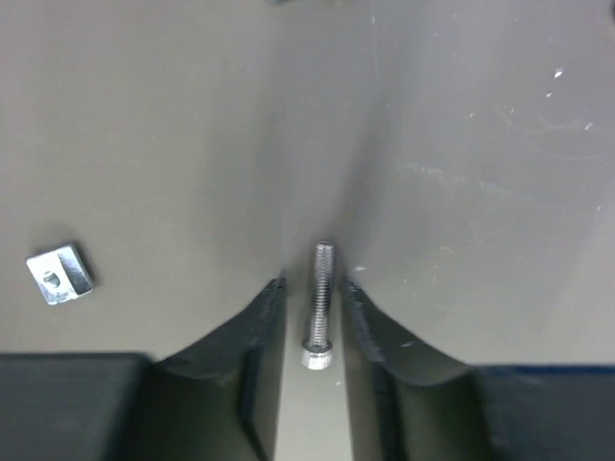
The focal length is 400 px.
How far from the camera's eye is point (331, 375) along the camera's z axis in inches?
6.36

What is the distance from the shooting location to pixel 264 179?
13.9 cm

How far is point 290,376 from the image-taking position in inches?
6.36

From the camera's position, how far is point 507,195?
0.140 meters

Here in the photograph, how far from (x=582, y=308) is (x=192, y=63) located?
0.169 m

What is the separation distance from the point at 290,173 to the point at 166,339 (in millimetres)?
83

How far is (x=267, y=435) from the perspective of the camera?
9.3cm

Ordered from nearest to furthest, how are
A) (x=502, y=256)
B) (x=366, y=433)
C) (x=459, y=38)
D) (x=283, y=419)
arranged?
(x=366, y=433)
(x=459, y=38)
(x=502, y=256)
(x=283, y=419)

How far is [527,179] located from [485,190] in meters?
0.015

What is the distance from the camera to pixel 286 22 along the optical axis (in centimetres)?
12.5

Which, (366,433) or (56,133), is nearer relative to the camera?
(366,433)

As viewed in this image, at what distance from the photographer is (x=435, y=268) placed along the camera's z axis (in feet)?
0.485

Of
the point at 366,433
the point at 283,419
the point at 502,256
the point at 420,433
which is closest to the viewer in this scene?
the point at 420,433

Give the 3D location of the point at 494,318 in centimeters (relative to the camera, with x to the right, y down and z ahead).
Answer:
(7.3, 3.4, 15.4)

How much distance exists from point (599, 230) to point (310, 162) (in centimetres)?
10.9

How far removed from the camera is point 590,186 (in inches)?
5.47

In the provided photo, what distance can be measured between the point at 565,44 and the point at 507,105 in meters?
0.025

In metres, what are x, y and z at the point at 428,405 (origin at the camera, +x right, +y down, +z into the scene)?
(0.014, 0.020, 0.045)

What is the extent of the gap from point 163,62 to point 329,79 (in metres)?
0.054

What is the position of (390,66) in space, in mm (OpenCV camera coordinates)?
(27, -53, 128)

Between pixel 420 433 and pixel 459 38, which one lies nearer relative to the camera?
pixel 420 433

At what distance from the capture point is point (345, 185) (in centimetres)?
13.9

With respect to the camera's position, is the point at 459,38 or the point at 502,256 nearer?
the point at 459,38
